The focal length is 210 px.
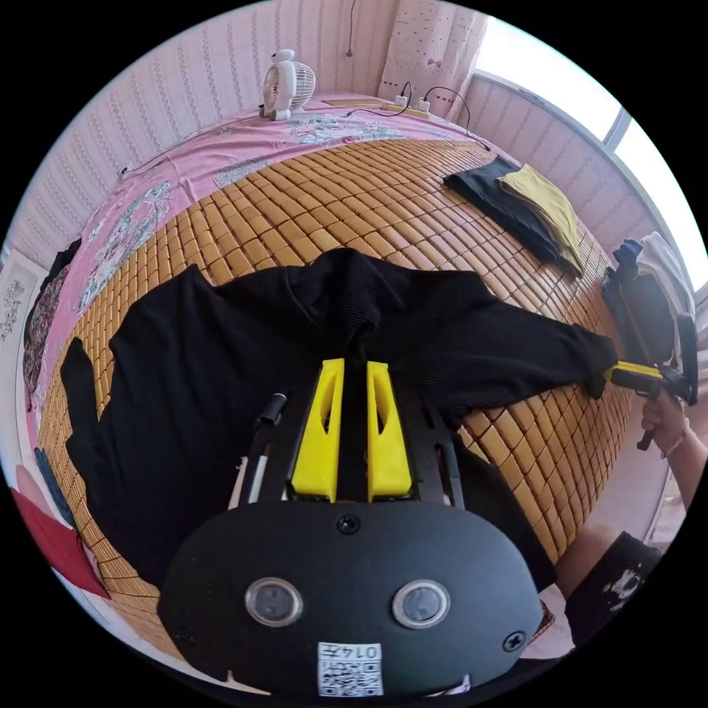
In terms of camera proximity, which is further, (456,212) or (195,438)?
(456,212)

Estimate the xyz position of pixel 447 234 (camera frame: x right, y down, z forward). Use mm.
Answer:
(148, -208, 283)

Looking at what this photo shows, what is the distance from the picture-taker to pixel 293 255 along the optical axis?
250 mm

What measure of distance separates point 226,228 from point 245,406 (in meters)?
0.29

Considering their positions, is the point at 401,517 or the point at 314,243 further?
the point at 314,243

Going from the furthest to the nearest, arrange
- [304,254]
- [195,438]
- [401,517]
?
[304,254]
[195,438]
[401,517]

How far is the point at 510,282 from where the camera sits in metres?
0.27

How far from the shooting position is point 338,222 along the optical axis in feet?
0.89

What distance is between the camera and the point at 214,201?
28.4cm

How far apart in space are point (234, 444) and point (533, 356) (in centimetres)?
38.8

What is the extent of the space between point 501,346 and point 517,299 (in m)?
0.12

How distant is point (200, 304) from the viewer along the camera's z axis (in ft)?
0.70

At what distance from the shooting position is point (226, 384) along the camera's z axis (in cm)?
19.9

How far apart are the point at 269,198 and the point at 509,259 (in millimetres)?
447

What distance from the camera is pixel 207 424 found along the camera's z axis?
18.9 centimetres

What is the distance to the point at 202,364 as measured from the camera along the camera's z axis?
0.662 feet

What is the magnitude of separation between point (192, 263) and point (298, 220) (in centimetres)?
18.2

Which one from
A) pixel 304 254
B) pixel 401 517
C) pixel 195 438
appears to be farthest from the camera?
pixel 304 254

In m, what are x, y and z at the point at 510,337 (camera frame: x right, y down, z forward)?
(0.205, -0.032, 0.230)

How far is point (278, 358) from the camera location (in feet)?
0.68

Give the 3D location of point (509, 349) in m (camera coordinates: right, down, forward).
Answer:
(0.195, -0.016, 0.224)

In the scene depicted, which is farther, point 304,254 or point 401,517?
point 304,254

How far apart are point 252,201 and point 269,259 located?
0.18 metres
